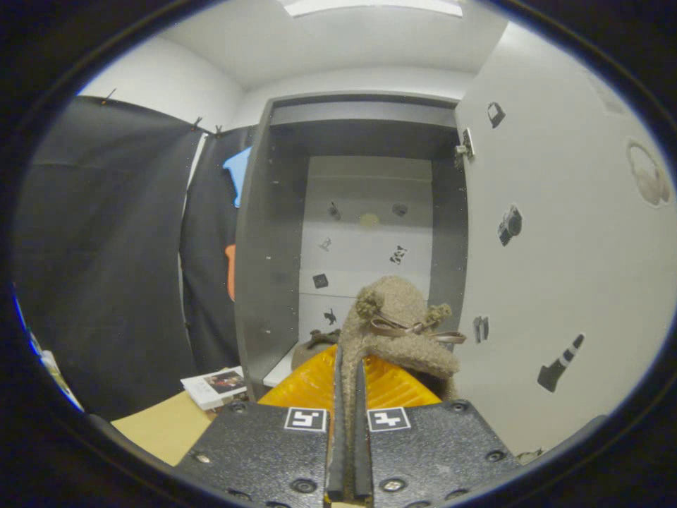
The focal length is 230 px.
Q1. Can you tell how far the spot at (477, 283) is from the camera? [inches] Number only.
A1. 9.8

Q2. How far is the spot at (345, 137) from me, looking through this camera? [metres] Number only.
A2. 0.451

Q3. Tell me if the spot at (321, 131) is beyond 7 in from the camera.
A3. yes

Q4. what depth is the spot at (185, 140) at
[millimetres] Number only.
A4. 786

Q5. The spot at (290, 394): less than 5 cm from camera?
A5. no

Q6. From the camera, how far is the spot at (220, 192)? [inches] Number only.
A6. 35.8

